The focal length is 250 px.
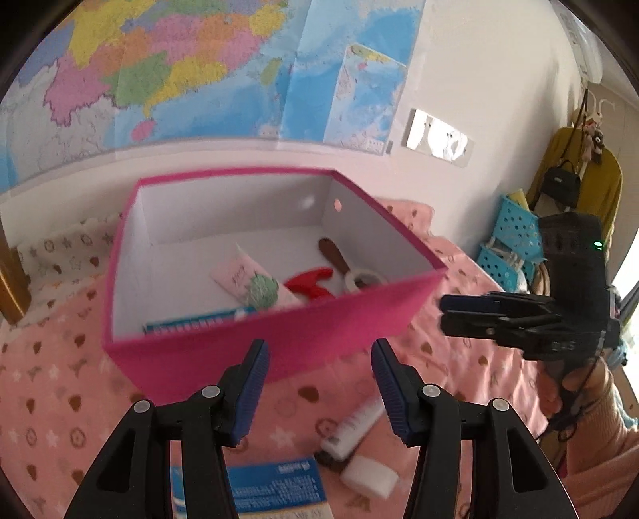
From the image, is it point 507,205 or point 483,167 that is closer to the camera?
point 483,167

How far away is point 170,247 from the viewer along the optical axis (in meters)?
0.300

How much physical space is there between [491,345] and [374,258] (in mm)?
225

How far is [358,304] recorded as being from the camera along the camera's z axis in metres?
0.175

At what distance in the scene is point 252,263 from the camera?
27.4 centimetres

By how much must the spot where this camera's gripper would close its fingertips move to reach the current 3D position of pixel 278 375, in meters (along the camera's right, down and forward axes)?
(-0.036, 0.049, 0.073)

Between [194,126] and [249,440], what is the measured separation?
0.361m

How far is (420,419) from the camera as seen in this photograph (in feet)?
0.212

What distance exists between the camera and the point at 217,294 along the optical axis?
26.3cm

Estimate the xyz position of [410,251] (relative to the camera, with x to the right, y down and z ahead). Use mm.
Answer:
(102, -33, 264)

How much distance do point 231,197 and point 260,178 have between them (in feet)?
0.157

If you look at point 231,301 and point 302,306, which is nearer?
point 302,306

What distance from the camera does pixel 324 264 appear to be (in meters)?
0.342

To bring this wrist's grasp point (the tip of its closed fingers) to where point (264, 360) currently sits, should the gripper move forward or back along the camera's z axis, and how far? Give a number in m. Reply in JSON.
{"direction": "back", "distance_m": 0.020}

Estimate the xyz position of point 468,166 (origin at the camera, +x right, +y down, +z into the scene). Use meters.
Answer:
(0.398, -0.306, 0.521)

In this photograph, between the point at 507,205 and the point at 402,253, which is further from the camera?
the point at 507,205

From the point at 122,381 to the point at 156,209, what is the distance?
0.215 m

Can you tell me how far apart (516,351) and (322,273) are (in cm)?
33.4

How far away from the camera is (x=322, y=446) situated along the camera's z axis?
159mm

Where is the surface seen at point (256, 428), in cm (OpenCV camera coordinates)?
(-5.3, 12.1, 17.1)

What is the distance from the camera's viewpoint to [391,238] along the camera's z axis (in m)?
0.287

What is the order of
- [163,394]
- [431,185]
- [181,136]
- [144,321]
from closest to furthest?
[163,394] < [144,321] < [181,136] < [431,185]

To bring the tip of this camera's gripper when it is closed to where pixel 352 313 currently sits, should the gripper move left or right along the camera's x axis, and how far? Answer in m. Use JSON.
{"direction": "right", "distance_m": 0.024}

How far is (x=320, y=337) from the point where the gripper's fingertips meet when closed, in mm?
55

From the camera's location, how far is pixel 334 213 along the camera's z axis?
1.248 feet

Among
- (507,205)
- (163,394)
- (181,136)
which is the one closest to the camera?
(163,394)

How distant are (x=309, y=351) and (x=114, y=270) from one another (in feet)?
0.548
